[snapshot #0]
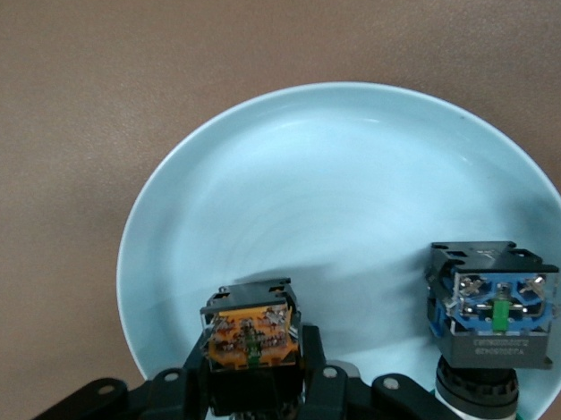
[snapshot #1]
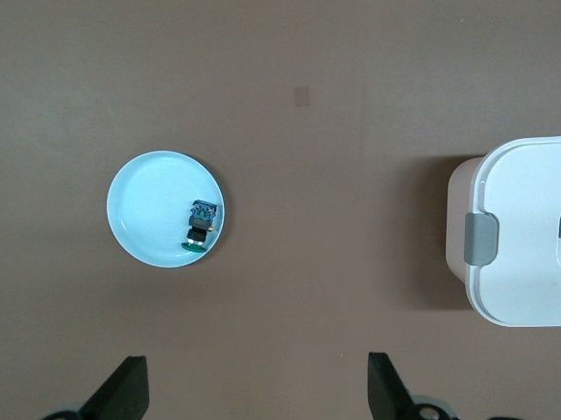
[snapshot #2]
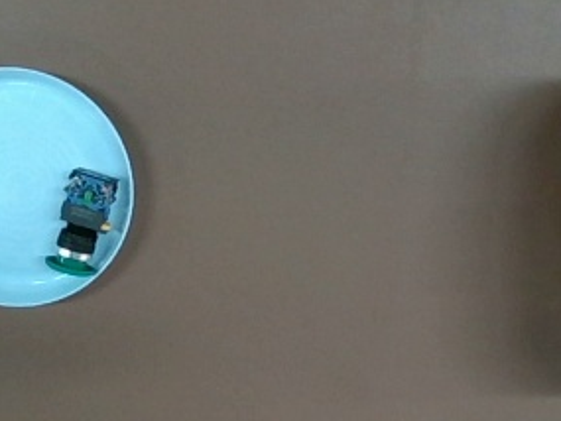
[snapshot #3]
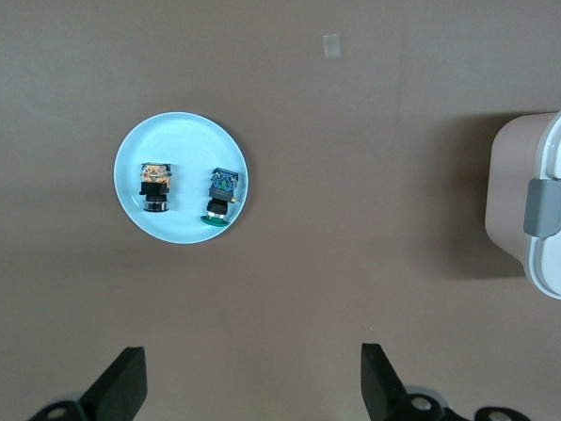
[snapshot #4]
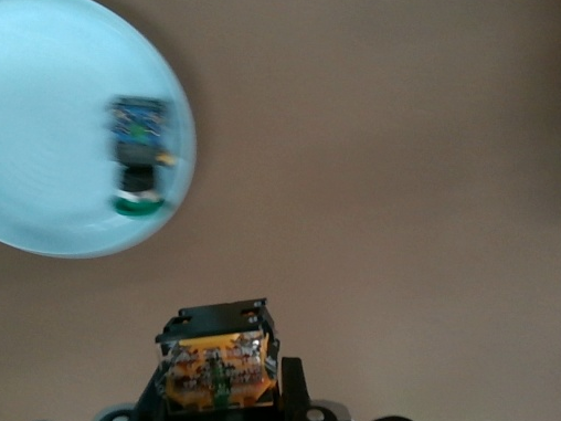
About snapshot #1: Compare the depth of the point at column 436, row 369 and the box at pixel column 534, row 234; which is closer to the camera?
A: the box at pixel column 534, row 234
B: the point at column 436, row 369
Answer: A: the box at pixel column 534, row 234
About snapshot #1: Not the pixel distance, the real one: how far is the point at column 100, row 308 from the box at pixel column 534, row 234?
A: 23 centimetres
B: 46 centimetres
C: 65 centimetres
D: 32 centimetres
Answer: C: 65 centimetres
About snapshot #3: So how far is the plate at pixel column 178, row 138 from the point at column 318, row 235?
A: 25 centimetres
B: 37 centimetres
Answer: A: 25 centimetres
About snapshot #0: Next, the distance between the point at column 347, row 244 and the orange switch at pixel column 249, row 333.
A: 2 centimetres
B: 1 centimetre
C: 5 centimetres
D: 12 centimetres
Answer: C: 5 centimetres
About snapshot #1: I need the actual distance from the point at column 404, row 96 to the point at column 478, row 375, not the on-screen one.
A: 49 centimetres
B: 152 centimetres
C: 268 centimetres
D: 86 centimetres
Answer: A: 49 centimetres
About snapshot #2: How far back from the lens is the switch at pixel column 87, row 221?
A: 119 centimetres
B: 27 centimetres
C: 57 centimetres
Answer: C: 57 centimetres
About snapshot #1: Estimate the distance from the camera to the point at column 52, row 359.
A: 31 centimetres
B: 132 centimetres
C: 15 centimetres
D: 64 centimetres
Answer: D: 64 centimetres
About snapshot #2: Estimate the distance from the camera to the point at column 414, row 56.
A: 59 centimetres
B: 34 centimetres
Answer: A: 59 centimetres
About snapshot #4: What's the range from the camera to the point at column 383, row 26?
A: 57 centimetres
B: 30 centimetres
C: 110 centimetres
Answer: B: 30 centimetres
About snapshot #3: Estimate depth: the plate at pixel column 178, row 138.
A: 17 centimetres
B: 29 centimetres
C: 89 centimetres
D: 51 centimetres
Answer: D: 51 centimetres
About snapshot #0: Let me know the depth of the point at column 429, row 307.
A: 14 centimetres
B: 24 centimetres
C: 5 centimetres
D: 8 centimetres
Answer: A: 14 centimetres
